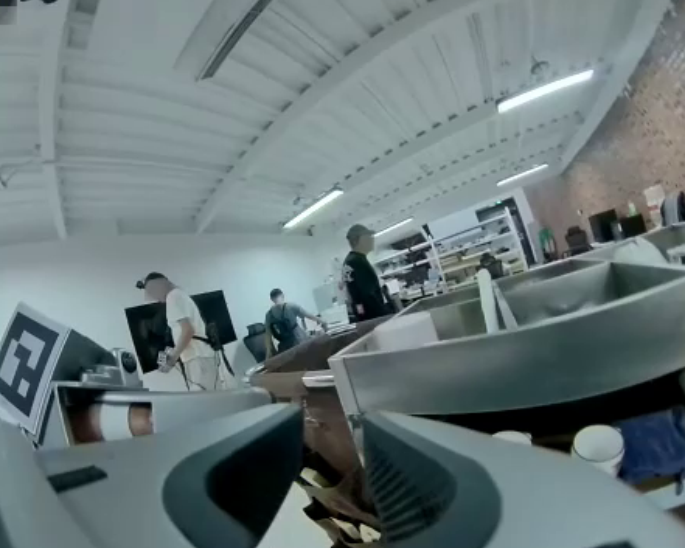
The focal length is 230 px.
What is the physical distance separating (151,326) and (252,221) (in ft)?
7.886

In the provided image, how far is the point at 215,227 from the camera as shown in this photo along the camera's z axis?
11.002 ft

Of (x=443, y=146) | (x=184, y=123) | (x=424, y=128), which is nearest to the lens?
(x=184, y=123)

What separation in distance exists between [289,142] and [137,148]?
1.498m

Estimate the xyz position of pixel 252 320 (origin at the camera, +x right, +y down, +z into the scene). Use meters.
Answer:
(-1.350, 0.690, 3.284)

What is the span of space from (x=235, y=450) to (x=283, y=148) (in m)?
2.803

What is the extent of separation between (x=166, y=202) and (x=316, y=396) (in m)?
3.239

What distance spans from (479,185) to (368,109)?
3.038 metres

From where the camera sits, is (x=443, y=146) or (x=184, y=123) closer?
(x=184, y=123)

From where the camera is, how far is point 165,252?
8.750 ft

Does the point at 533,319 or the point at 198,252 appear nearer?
the point at 533,319

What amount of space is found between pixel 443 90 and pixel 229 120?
6.999ft

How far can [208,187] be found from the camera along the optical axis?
255.2cm

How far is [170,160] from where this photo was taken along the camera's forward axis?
187.6 cm

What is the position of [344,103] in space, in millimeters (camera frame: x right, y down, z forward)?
(28, -1639, 1977)

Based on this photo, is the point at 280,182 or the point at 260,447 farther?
the point at 280,182

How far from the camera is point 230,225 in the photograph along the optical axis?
356.3 cm

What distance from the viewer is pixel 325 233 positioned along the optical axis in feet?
16.816

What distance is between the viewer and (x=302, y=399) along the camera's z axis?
0.330 metres

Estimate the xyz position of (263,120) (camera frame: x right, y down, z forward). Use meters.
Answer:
(-0.718, -1.444, 1.902)

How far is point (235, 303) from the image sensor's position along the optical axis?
125.33 inches

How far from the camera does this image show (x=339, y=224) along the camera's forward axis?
5007 mm

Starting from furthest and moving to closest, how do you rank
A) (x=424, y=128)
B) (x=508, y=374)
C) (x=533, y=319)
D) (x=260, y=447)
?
(x=424, y=128) > (x=533, y=319) > (x=508, y=374) > (x=260, y=447)
